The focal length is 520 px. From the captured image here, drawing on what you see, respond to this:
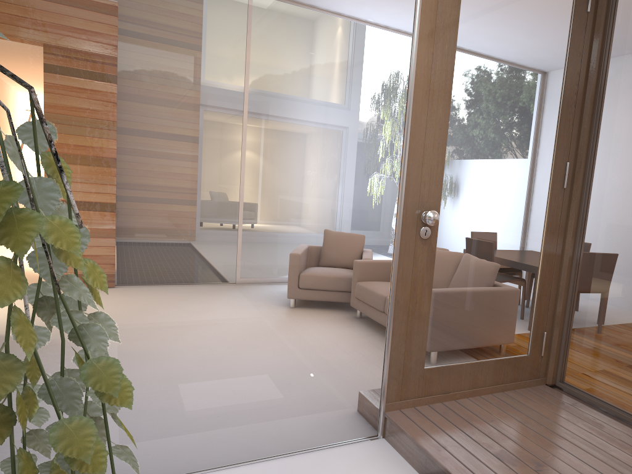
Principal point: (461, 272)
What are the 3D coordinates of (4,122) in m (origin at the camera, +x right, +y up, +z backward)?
(-1.44, 0.47, -1.62)

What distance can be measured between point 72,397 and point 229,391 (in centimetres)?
208

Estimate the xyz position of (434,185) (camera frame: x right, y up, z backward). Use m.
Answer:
(-0.14, 0.42, -2.50)

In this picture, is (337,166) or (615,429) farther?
(615,429)

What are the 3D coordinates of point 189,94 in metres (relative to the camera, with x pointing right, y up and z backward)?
(-1.00, 0.65, -1.88)

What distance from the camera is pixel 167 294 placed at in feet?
6.43

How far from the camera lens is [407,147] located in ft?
7.82

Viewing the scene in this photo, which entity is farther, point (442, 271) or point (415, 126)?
point (442, 271)

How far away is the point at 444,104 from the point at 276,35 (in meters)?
0.79

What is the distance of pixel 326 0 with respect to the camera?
2.09 metres

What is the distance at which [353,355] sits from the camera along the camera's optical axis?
243 centimetres

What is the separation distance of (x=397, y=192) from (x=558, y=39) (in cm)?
124

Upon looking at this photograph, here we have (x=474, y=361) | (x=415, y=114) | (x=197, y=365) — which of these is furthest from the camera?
(x=474, y=361)

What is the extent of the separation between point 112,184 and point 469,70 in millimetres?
1576

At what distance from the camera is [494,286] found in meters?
2.83

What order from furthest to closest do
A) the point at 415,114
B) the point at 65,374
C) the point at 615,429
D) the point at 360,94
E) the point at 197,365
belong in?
the point at 615,429
the point at 415,114
the point at 360,94
the point at 197,365
the point at 65,374

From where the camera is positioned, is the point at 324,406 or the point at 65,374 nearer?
the point at 65,374

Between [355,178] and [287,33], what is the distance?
622mm

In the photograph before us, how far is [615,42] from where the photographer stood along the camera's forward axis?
283 cm

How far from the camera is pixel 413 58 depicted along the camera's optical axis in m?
2.33

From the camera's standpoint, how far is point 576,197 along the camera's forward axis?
118 inches

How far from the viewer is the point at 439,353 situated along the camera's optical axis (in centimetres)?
271

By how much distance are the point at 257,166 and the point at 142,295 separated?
24.9 inches
